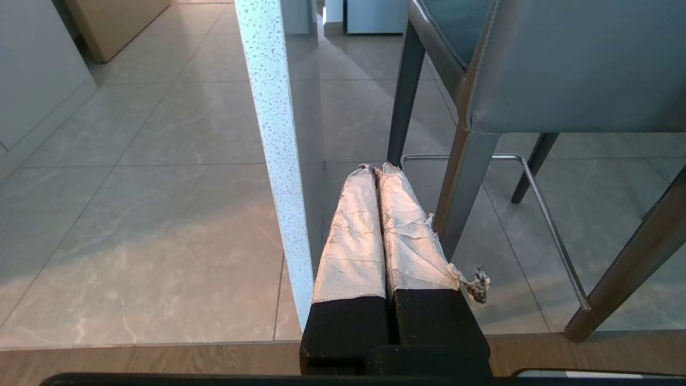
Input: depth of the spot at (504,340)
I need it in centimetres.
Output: Close to 73.4cm.
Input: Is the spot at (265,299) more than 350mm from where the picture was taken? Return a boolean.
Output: True
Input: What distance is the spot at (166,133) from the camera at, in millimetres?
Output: The depth is 1246mm.
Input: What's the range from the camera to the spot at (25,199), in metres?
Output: That's 1.005m.
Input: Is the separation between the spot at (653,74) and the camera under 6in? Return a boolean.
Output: False
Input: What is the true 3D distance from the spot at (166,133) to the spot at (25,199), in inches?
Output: Somewhere around 17.5in.
